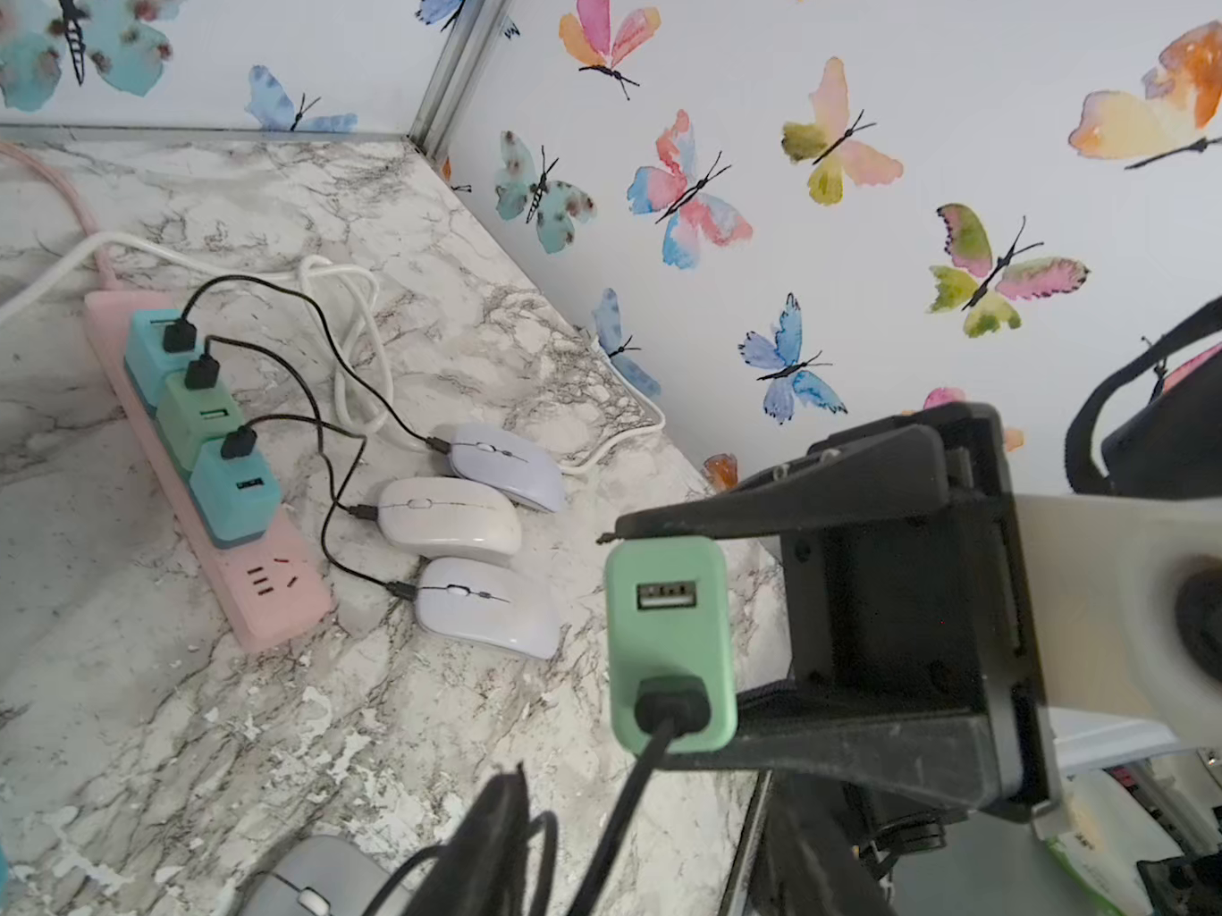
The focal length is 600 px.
Tell me how wide the pale mice at pixel x=450, y=515 is. (in centimetres)
Answer: The pale mice at pixel x=450, y=515 measures 5.6 cm across.
How far does the pale mice at pixel x=450, y=515 extend at its longest (centimetres)?
Answer: The physical length of the pale mice at pixel x=450, y=515 comes to roughly 10.7 cm.
The green adapter at pixel x=665, y=642 or the pink power strip at pixel x=266, y=590, farther from camera?
Answer: In terms of distance to the camera, between the green adapter at pixel x=665, y=642 and the pink power strip at pixel x=266, y=590 the larger belongs to the pink power strip.
